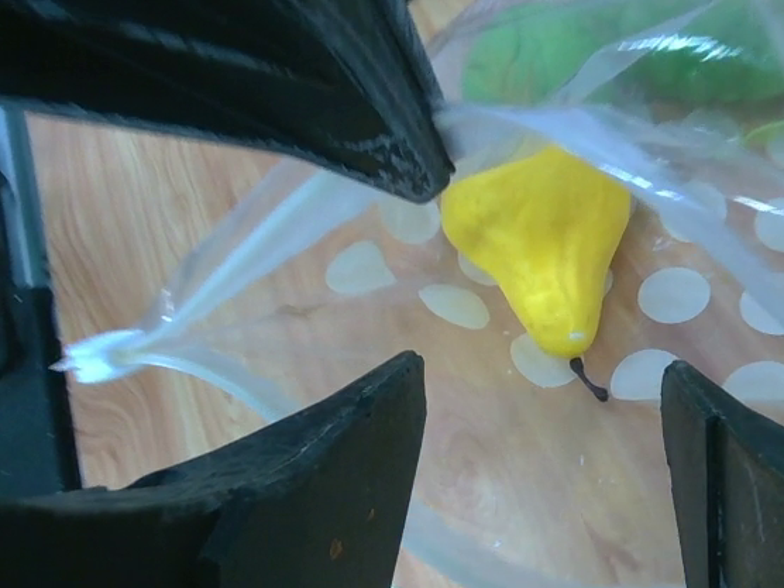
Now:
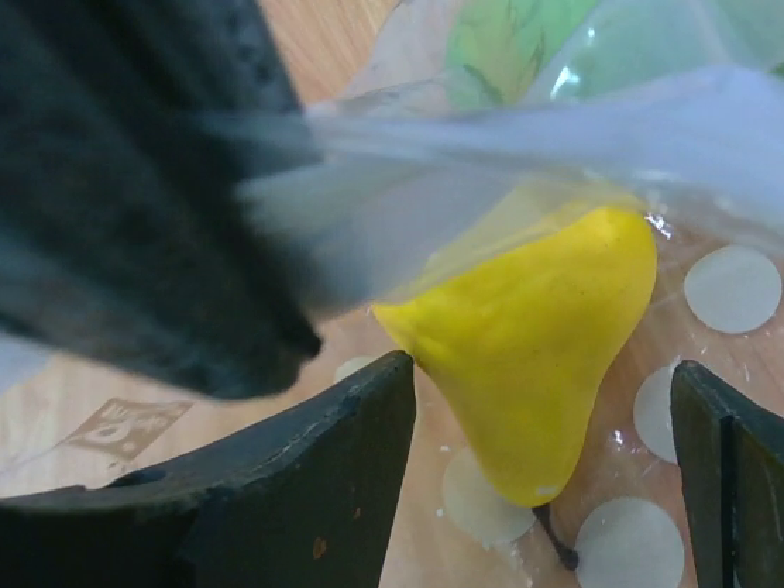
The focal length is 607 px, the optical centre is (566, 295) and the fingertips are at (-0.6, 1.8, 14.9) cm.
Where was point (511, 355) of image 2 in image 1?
[539, 242]
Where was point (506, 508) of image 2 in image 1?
[553, 363]
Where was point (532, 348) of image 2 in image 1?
[554, 238]
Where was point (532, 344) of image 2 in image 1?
[553, 236]
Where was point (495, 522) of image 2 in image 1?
[547, 373]
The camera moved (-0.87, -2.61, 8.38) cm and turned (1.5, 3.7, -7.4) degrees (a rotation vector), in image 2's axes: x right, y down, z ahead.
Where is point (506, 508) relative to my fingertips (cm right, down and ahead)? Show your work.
Match in image 1: (553, 363)
Lens distortion: small
Without the rotation = (553, 363) rotated by (-1.5, -3.7, 7.4) degrees = (504, 375)
Shift in y = 375 − 508 = -133 px
Pixels from centre = 375 − 295 = 80 px
Depth = (focal length × move down − pixels from centre × move ahead) / shift = (607 × (-2.61) − 80 × 8.38) / (-133) = (-1584.27 − 670.4) / (-133) = -2254.67 / (-133) = 17.0 cm
Right of the camera = (x − centre x) × depth / focal length = (506 − 566) × 17.0 / 607 = -1.7 cm
Down from the camera = (y − centre y) × depth / focal length = (508 − 295) × 17.0 / 607 = 6.0 cm
Offset = (right, down, depth) − fingertips = (-1.7, 6.0, 17.0) − (-0.6, 1.8, 14.9) = (-1.1, 4.2, 2.1) cm
Between the fingers? no
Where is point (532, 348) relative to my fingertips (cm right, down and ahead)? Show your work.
Match in image 1: (554, 238)
Lens distortion: small
Without the rotation = (554, 238) rotated by (-1.5, -3.7, 7.4) degrees = (521, 250)
Shift in y = 250 − 348 = -98 px
Pixels from centre = 250 − 295 = -45 px
Depth = (focal length × move down − pixels from centre × move ahead) / shift = (607 × (-2.61) − (-45) × 8.38) / (-98) = (-1584.27 − (-377.1)) / (-98) = -1207.17 / (-98) = 12.3 cm
Right of the camera = (x − centre x) × depth / focal length = (532 − 566) × 12.3 / 607 = -0.7 cm
Down from the camera = (y − centre y) × depth / focal length = (348 − 295) × 12.3 / 607 = 1.1 cm
Offset = (right, down, depth) − fingertips = (-0.7, 1.1, 12.3) − (-0.6, 1.8, 14.9) = (-0.1, -0.7, -2.6) cm
Between the fingers? no
